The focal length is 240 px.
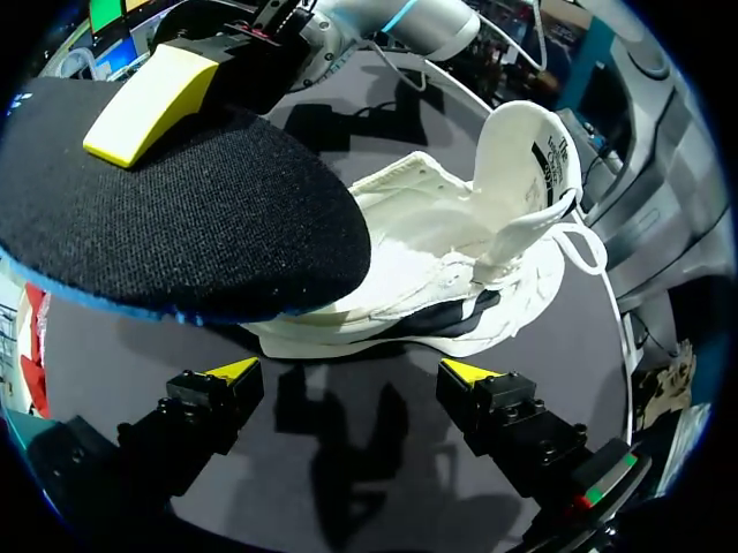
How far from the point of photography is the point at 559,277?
0.548ft

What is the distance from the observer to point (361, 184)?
12.5 centimetres

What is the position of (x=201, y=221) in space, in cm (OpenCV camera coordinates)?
(-3.5, -1.2, 4.5)

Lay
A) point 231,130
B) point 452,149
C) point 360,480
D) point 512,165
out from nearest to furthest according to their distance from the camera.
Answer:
point 231,130, point 512,165, point 360,480, point 452,149

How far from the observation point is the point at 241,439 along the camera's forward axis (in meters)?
0.15

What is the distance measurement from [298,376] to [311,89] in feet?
1.66

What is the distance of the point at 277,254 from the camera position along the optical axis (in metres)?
0.06

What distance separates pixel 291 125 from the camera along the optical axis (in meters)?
0.32

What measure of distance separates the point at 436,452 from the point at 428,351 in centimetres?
8.9

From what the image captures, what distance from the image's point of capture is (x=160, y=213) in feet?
0.13

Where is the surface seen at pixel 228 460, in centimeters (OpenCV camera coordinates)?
(-10.9, 15.5, 13.7)

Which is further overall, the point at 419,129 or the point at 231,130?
the point at 419,129

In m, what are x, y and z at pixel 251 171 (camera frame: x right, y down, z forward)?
(-0.030, -0.029, 0.060)

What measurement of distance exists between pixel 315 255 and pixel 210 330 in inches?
7.11

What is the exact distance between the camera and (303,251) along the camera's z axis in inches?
2.37

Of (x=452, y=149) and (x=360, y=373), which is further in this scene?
(x=452, y=149)

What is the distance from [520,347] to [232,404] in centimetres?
23.7

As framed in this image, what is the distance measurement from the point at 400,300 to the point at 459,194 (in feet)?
0.24

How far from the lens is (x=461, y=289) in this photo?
0.346 feet

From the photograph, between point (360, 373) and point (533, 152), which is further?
point (360, 373)

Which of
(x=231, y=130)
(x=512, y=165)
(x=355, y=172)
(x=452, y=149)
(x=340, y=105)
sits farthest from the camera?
(x=340, y=105)

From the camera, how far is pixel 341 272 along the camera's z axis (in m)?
0.07

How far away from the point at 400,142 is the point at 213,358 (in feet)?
1.13
